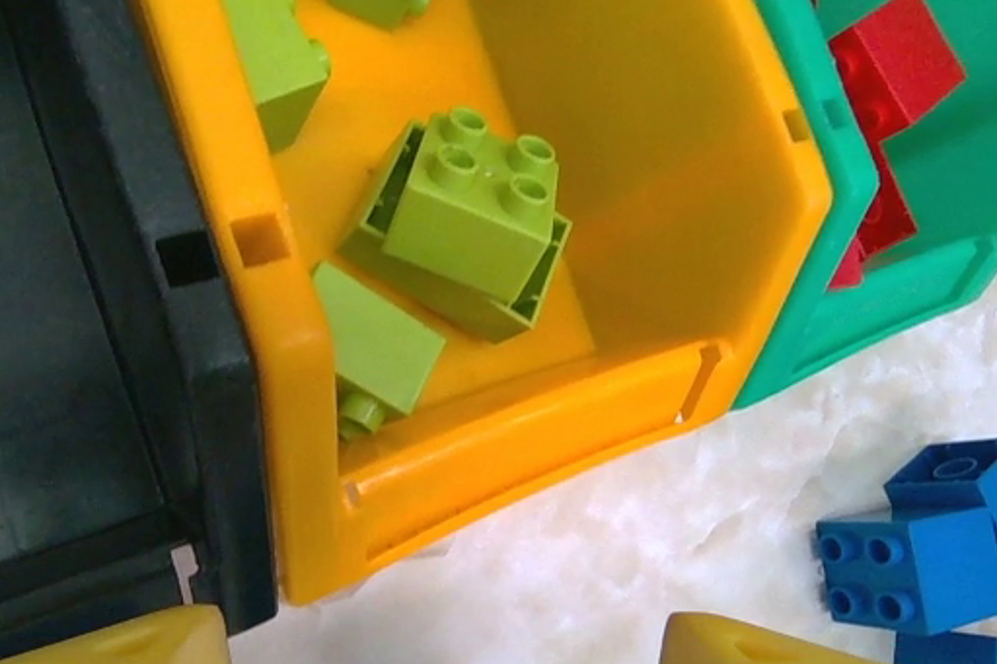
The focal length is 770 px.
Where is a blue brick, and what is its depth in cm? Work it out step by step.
Position in the image: (925, 575)
Edge pixels: (905, 522), (922, 634)
Size in pixels = √((922 − 905)² + (634 − 522)²) = 113 px
Real size ≈ 3.2 cm
Distance from the camera = focal length × real size / size in pixels = 770 × 3.2 / 113 = 21.8 cm
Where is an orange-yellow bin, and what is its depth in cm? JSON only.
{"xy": [596, 26], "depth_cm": 18.3}
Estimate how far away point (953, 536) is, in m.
0.22
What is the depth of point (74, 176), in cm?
14.1
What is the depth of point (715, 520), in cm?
22.8
